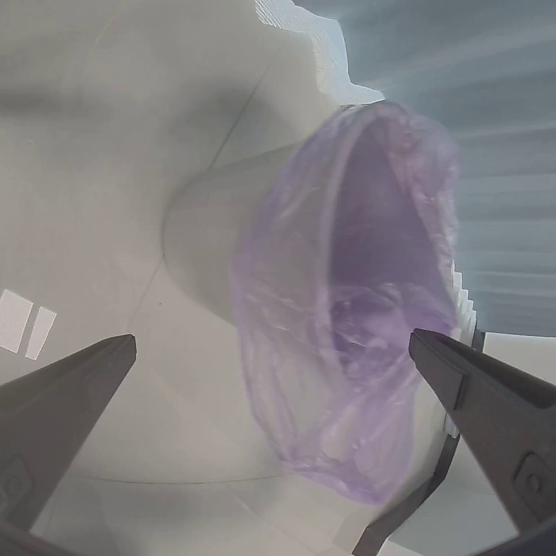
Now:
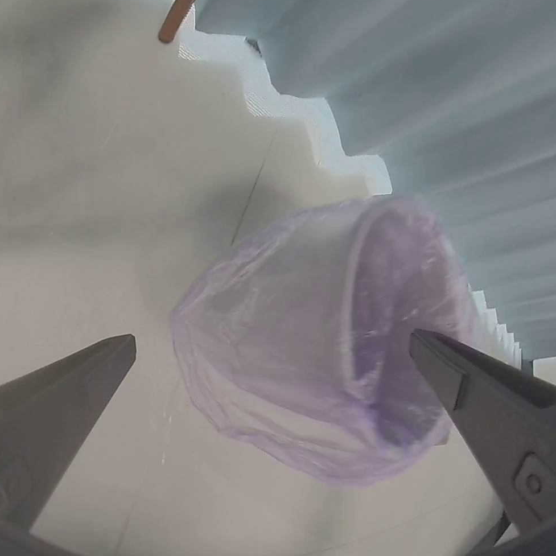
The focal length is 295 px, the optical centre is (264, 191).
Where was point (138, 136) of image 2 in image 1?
[139, 17]
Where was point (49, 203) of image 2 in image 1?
[36, 72]
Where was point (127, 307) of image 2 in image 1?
[107, 192]
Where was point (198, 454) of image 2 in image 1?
[163, 358]
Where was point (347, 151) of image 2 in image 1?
[353, 78]
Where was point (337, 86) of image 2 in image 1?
[352, 10]
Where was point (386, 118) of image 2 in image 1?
[397, 51]
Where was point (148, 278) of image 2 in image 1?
[132, 165]
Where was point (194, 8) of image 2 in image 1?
out of view
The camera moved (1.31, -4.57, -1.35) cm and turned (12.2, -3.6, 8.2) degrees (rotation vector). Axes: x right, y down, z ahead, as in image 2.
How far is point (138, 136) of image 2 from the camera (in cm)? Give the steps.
Same point in image 1: (139, 17)
Lens distortion: too large to triangulate
Depth by eye ≈ 37.9 cm
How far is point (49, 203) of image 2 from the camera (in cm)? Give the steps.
Same point in image 1: (36, 72)
Lens distortion: too large to triangulate
Depth by eye ≈ 28.5 cm
